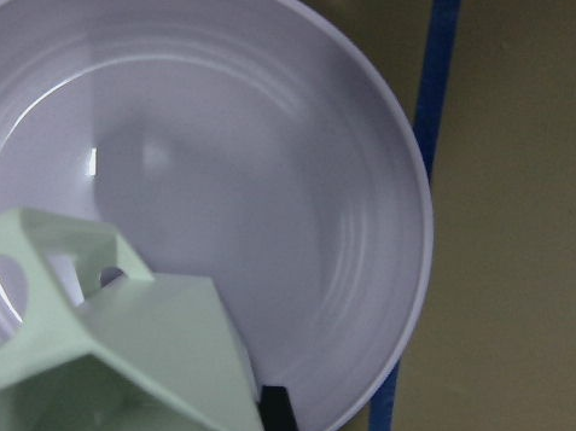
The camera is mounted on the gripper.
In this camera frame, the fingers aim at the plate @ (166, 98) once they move up.
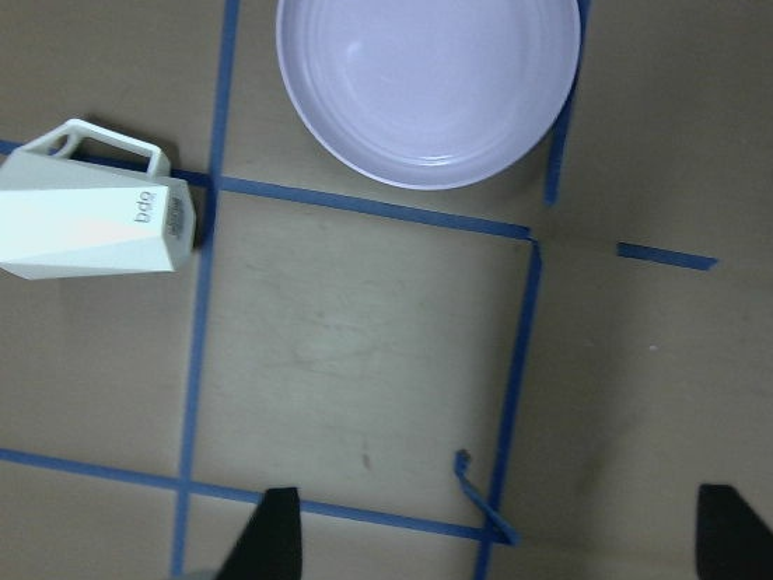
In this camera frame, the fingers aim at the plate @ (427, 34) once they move up.
